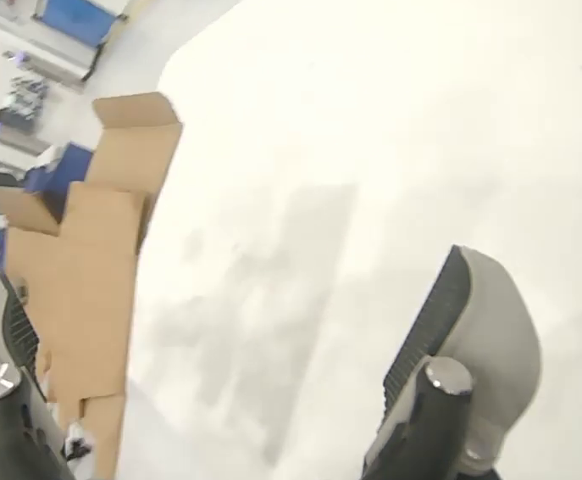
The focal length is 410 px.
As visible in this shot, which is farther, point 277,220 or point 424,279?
point 277,220

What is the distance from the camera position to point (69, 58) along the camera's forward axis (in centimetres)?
494.7

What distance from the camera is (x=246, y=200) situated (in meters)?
0.457

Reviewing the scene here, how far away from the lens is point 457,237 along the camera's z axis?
27.7cm

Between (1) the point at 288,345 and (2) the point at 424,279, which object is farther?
(1) the point at 288,345

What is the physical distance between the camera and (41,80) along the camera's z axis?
5.286 meters

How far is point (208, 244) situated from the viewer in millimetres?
488

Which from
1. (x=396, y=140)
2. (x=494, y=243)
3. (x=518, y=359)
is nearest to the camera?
(x=518, y=359)

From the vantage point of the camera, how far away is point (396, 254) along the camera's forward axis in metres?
0.303

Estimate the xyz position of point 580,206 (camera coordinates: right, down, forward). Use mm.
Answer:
(148, -18, 236)

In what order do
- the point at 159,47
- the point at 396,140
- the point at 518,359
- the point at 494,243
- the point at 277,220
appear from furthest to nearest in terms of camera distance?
1. the point at 159,47
2. the point at 277,220
3. the point at 396,140
4. the point at 494,243
5. the point at 518,359

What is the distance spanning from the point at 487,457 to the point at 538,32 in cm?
28.6

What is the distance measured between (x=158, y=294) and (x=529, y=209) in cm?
43.3

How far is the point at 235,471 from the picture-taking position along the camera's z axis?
13.61 inches

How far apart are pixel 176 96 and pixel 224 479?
25.22 inches

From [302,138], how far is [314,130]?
0.61 inches

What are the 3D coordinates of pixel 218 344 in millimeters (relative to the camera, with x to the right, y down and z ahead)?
(-70, 107, 417)

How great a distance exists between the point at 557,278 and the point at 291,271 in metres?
0.191

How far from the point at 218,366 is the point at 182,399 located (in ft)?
0.234

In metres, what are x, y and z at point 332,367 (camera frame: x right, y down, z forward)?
(0.033, 0.092, 0.310)

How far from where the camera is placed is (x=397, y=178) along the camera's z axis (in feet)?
1.060

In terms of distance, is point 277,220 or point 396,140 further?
point 277,220

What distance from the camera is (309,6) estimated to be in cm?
48.6
